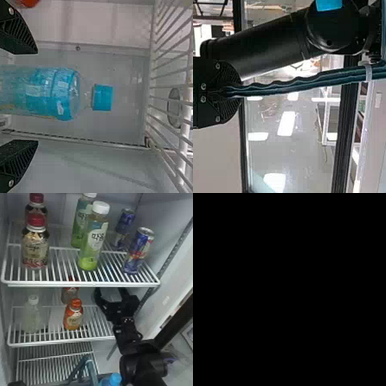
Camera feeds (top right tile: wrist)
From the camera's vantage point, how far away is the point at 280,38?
264mm

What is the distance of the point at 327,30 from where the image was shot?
237mm

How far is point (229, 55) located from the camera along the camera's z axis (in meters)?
0.279

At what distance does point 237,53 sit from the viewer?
277mm
